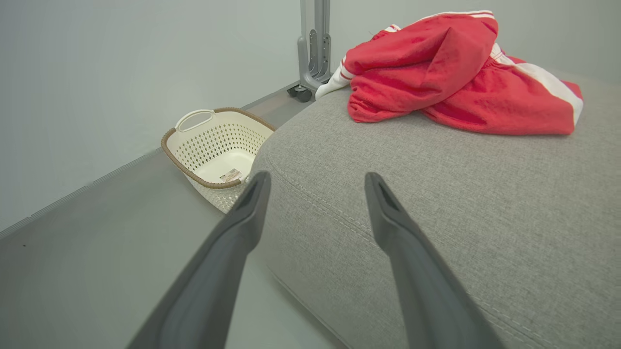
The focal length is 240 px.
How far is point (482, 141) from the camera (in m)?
0.232
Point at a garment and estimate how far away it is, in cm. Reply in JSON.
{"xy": [432, 67], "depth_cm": 22.7}
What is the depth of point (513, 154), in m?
0.217
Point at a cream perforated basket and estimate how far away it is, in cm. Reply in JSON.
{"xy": [210, 148], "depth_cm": 64.5}
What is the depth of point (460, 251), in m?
0.173
